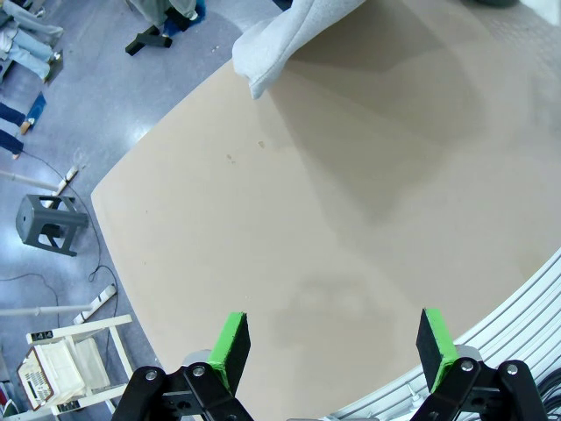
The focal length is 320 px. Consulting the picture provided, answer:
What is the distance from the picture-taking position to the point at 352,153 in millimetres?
441

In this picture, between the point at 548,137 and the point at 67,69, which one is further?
the point at 67,69

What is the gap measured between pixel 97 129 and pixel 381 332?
2181 millimetres

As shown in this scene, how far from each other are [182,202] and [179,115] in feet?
0.55

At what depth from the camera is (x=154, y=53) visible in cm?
180.3

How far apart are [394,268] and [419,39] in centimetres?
36.5

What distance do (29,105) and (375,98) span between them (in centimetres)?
348.1

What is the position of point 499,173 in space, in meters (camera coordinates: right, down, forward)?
(0.308, -0.059, 0.367)

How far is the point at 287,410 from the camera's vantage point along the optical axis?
42.3 cm

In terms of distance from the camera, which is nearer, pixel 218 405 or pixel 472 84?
pixel 218 405

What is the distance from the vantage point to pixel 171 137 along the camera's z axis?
55.0cm

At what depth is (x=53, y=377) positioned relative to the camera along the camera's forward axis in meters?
1.04

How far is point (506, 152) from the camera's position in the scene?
36.6 centimetres

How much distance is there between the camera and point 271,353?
443 mm

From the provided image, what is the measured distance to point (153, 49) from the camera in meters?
1.81

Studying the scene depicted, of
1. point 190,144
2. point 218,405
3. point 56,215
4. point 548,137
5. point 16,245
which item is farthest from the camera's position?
point 16,245

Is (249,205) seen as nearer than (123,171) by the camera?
Yes

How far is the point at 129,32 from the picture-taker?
6.375 ft

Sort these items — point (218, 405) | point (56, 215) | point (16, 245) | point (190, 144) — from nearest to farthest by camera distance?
point (218, 405), point (190, 144), point (56, 215), point (16, 245)

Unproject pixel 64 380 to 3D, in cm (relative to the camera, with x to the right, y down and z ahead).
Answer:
(-101.1, 77.5, 109.3)

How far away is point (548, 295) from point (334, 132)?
1.601 feet

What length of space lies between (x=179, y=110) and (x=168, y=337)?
41.4 cm

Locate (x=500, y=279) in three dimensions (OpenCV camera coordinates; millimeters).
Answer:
(300, 87, 352)
